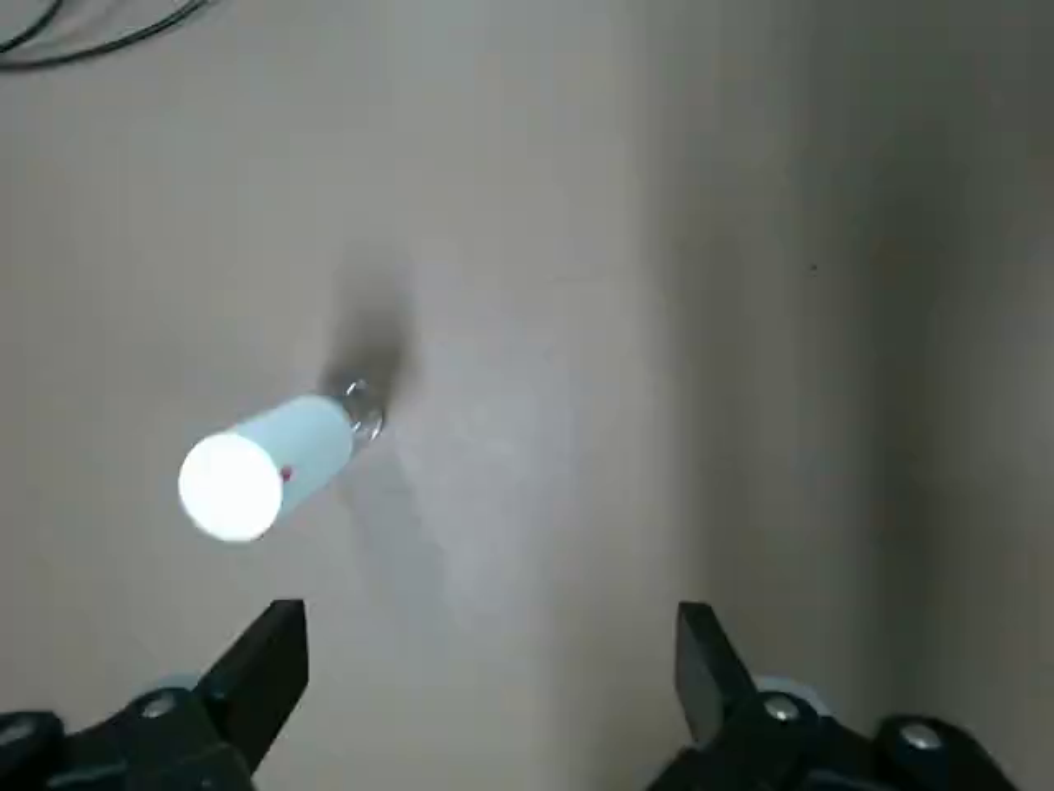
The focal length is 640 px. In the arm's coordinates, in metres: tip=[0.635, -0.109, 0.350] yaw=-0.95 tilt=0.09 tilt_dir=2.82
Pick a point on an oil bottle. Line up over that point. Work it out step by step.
Oil bottle: pixel (259, 470)
Where the gripper would land: (561, 387)
Gap right in the image ≈ -0.160 m
Gap up in the image ≈ -0.021 m
Image right, in the arm's axes = (cos(yaw), sin(yaw)) = (cos(-0.95), sin(-0.95)) = (0.582, -0.813)
Image up, in the arm's axes = (-sin(yaw), cos(yaw)) = (0.813, 0.582)
Move = gap right × image right + gap up × image up = -0.160 × (0.582, -0.813) + (-0.021) × (0.813, 0.582) = (-0.110, 0.118) m
Goal = tip + move = (0.635, -0.109) + (-0.110, 0.118) = (0.525, 0.009) m
Distance to move = √((-0.110)² + 0.118²) = 0.161 m
Lined up before moving (within 0.02 m)? 0.161 ≥ 0.02, so no
